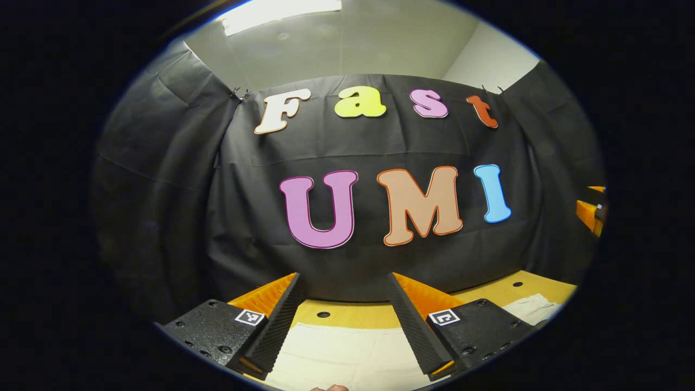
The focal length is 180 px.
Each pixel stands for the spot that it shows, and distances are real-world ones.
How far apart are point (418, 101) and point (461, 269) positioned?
83.2 cm

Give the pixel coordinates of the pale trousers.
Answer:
(347, 353)

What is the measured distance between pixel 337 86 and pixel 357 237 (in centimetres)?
78.1

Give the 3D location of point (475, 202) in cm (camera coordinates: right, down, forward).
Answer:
(50.1, 1.6, 54.5)

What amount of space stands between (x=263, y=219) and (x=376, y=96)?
758mm

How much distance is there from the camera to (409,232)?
1.792ft

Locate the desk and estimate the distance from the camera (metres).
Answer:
(374, 315), 0.498 metres

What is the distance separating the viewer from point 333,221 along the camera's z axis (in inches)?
22.80

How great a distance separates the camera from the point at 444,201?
0.555m

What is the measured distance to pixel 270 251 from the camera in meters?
0.587

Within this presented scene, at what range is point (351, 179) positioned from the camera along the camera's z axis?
1.918 feet

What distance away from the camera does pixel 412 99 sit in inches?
24.99

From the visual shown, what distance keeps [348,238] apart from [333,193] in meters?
0.180

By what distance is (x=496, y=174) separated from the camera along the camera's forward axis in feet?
1.775

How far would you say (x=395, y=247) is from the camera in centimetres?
54.7

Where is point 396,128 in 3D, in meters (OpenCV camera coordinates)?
(0.189, -0.309, 0.611)
